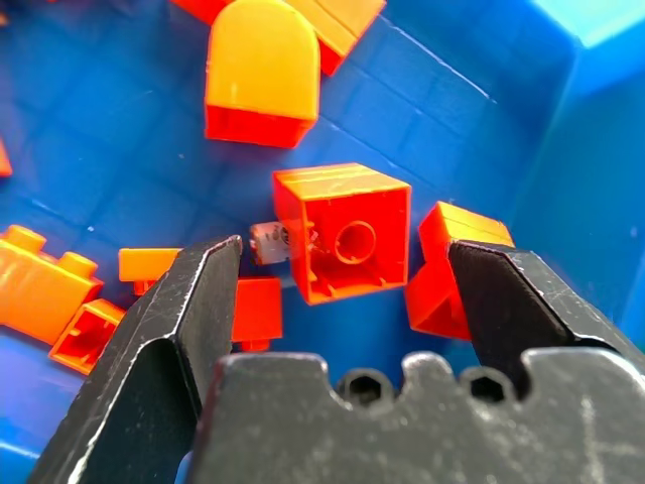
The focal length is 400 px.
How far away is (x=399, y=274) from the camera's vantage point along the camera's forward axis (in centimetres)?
12.0

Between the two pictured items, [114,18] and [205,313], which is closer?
[205,313]

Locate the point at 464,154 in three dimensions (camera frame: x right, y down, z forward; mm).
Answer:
(66, -39, 179)

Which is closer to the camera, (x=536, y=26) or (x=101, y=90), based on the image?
(x=101, y=90)

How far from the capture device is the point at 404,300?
0.531ft

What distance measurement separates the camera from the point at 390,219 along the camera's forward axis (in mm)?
120

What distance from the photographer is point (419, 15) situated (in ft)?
0.57

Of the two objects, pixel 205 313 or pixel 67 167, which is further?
pixel 67 167

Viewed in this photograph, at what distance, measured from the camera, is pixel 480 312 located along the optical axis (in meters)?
0.09

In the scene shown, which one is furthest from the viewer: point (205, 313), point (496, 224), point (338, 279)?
point (496, 224)

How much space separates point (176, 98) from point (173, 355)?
10.9 cm

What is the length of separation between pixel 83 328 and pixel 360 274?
84mm

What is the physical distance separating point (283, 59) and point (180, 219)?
0.210 feet

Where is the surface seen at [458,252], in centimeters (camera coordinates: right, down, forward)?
(3.8, 0.3, 10.8)

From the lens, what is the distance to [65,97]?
0.437 feet

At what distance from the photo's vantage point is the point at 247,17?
0.382 feet

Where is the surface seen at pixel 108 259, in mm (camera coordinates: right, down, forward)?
(-70, 6, 132)

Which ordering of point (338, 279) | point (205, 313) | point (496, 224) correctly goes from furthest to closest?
point (496, 224)
point (338, 279)
point (205, 313)

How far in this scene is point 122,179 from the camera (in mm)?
136

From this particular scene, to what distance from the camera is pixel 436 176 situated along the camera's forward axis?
0.568 ft

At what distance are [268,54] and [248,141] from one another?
3.4 cm

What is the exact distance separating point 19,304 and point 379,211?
10.8 cm

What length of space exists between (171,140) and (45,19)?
56mm
